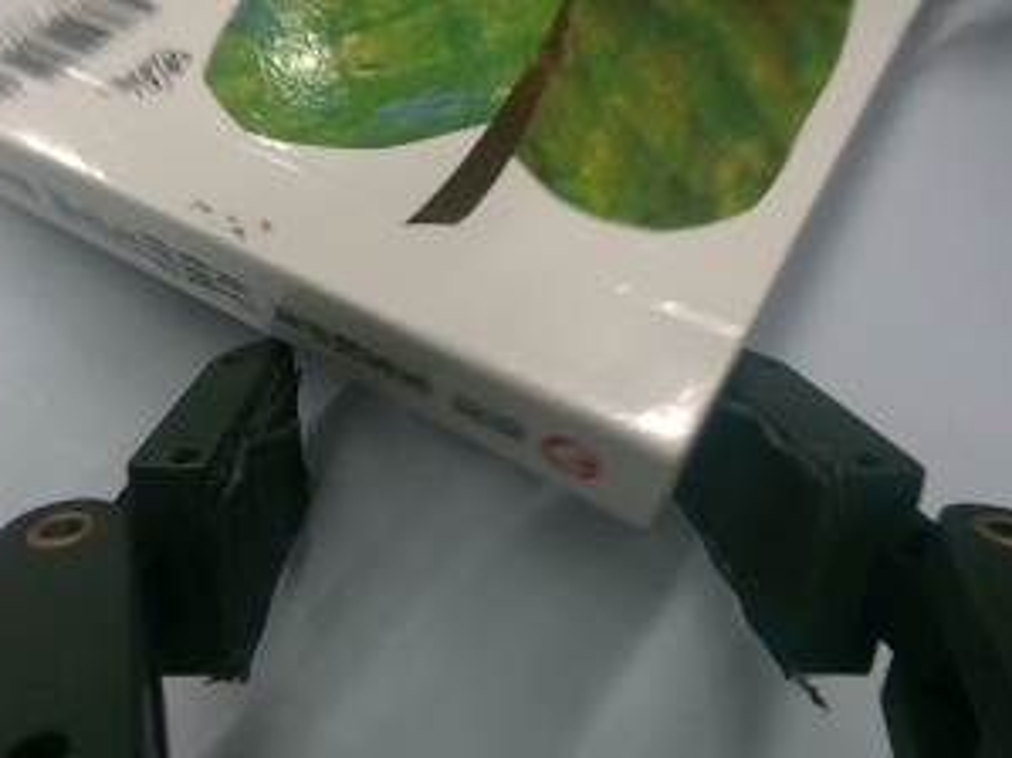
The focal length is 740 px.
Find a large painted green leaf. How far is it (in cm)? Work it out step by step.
Position in the image: (648, 96)
Endpoints: (235, 115), (803, 115)
Apparent size = 803 - 235 = 568 px
Physical size ≈ 7.7 cm
Depth = focal length × physical size / apparent size = 740 × 7.7 / 568 = 10.0 cm
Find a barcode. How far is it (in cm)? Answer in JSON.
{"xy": [45, 49], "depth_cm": 10.3}
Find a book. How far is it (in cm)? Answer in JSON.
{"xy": [485, 191], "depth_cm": 9.0}
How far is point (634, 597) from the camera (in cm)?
10.1
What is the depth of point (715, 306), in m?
0.082
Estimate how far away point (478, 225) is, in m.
0.087
